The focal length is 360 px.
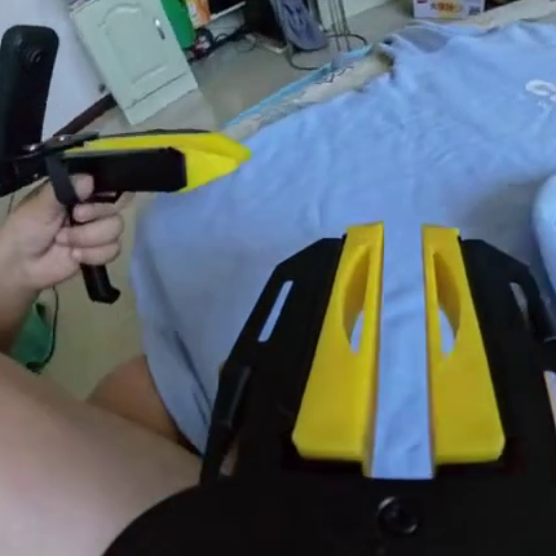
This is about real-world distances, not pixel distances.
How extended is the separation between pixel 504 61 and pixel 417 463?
623mm

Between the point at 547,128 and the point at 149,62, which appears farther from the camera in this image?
the point at 149,62

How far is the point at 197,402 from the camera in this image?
35.1cm

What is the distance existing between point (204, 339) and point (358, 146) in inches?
11.93

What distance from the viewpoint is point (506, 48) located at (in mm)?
486

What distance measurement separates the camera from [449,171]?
14.70 inches

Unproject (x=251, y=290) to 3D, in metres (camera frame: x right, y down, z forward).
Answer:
(-0.027, 0.012, 0.376)

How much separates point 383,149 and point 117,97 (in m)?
2.558

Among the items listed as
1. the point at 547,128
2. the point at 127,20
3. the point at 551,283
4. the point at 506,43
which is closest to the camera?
the point at 551,283

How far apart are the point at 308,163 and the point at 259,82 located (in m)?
2.058

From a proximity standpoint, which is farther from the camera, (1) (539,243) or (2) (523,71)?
(2) (523,71)

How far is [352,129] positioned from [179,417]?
16.36 inches

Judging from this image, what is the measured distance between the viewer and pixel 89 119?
2.935 metres

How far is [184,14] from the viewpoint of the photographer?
90.01 inches

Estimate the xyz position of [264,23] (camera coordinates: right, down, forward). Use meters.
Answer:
(-0.238, -1.909, 2.456)

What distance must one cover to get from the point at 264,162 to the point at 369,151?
14.6 centimetres

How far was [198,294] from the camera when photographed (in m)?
0.410

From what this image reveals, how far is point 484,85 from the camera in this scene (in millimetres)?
446

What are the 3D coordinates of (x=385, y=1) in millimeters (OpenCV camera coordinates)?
(706, -2220, 2337)

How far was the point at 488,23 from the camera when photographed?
64.2cm

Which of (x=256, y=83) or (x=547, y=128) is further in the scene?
(x=256, y=83)

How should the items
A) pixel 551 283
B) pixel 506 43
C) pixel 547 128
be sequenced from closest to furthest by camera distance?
pixel 551 283 → pixel 547 128 → pixel 506 43

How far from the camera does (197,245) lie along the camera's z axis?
1.474 feet
